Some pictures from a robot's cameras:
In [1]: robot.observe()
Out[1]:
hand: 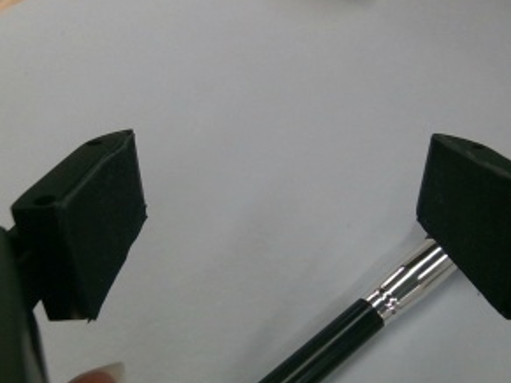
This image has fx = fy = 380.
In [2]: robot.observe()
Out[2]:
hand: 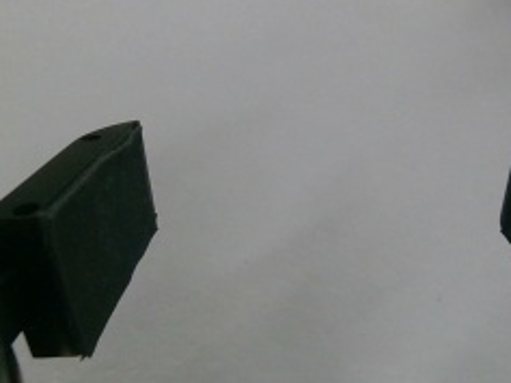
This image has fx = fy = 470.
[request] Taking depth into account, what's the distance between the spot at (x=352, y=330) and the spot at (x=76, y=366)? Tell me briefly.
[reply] Best guess: 9.0 centimeters.
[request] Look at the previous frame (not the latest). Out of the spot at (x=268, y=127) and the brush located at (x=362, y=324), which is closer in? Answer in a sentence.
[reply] The brush located at (x=362, y=324) is in front.
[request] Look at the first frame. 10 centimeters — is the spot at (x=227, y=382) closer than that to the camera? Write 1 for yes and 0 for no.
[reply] 0
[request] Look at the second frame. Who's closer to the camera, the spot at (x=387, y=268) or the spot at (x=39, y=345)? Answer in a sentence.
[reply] The spot at (x=39, y=345) is nearer the lens.
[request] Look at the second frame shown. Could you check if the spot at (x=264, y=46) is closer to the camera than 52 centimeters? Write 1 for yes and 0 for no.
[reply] 1
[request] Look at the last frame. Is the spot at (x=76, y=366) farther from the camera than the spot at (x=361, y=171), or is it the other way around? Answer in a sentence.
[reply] The spot at (x=361, y=171) is deeper.
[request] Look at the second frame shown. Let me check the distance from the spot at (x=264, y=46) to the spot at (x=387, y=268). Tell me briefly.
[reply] Estimated: 13.1 centimeters.
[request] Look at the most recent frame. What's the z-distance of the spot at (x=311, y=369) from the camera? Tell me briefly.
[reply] Somewhere near 15.3 centimeters.
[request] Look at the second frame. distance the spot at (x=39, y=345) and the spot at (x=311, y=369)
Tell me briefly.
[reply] About 9.7 centimeters apart.
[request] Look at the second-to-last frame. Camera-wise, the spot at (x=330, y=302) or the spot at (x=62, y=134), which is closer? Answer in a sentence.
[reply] The spot at (x=330, y=302) sits closer.
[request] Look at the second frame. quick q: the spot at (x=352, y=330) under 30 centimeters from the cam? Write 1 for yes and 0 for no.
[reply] 1
